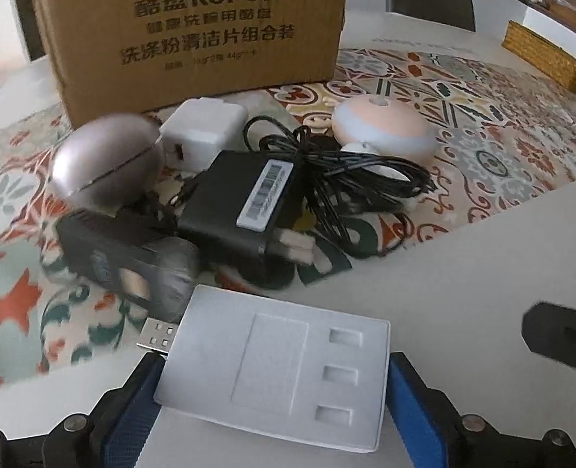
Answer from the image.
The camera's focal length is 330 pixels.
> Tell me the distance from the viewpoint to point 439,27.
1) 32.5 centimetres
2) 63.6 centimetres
2
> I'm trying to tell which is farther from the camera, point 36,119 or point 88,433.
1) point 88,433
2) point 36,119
2
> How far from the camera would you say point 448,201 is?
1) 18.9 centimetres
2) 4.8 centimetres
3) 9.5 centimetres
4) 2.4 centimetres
1
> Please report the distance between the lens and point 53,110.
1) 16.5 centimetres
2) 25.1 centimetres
2
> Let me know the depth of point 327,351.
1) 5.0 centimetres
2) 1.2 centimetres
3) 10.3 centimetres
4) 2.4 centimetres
3
